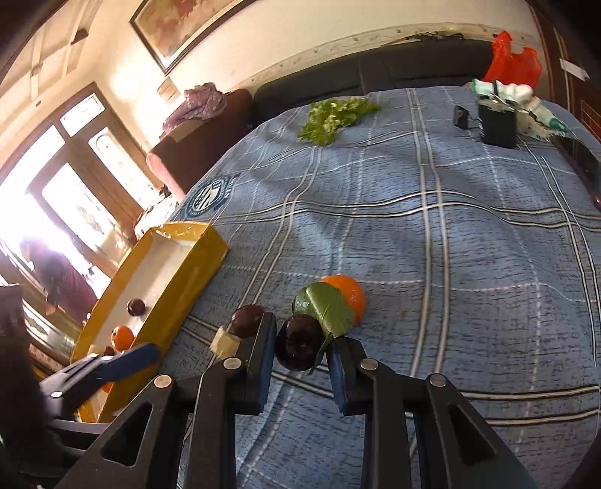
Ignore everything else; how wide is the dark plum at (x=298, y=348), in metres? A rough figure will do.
That'd be about 0.02 m.
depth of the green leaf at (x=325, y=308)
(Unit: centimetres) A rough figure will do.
About 11 cm.
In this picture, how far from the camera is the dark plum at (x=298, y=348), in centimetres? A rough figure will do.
That's 10 cm.
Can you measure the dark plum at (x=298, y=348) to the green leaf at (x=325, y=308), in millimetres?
Looks like 24 mm.
